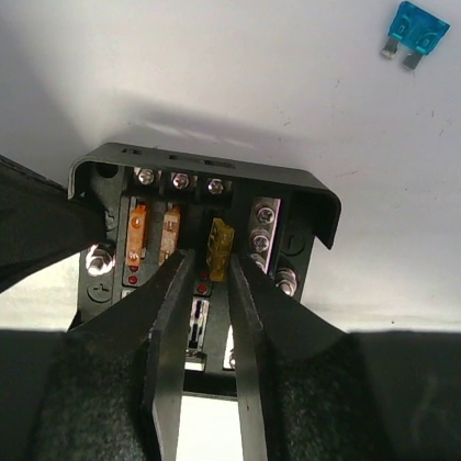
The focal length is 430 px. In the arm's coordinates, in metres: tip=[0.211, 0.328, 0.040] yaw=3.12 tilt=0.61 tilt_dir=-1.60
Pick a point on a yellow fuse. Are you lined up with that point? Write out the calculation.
Yellow fuse: at (221, 237)
Where the gripper would land if lowered straight down: (201, 259)
Offset right in the picture ≈ 0.007 m
Offset up in the picture ≈ 0.009 m
Picture right, in the arm's axes = (cos(yaw), sin(yaw)) = (cos(3.12), sin(3.12)) = (-1.000, 0.022)
Picture up, in the arm's axes = (-sin(yaw), cos(yaw)) = (-0.022, -1.000)
Move = offset right × picture right + offset up × picture up = 0.007 × (-1.000, 0.022) + 0.009 × (-0.022, -1.000) = (-0.007, -0.009) m
Target = tip + move = (0.211, 0.328) + (-0.007, -0.009) = (0.204, 0.319) m
Distance to move = √((-0.007)² + (-0.009)²) = 0.011 m
Lined up (within 0.02 m)? 0.011 < 0.02, so yes
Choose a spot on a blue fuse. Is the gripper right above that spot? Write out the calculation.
Blue fuse: at (416, 29)
Where the gripper would land if lowered straight down: (201, 259)
Offset right in the picture ≈ 0.076 m
Offset up in the picture ≈ 0.077 m
Picture right, in the arm's axes = (cos(yaw), sin(yaw)) = (cos(3.12), sin(3.12)) = (-1.000, 0.022)
Picture up, in the arm's axes = (-sin(yaw), cos(yaw)) = (-0.022, -1.000)
Move = offset right × picture right + offset up × picture up = 0.076 × (-1.000, 0.022) + 0.077 × (-0.022, -1.000) = (-0.078, -0.075) m
Target = tip + move = (0.211, 0.328) + (-0.078, -0.075) = (0.133, 0.253) m
Distance to move = √((-0.078)² + (-0.075)²) = 0.108 m
Lined up (within 0.02 m)? 0.108 ≥ 0.02, so no
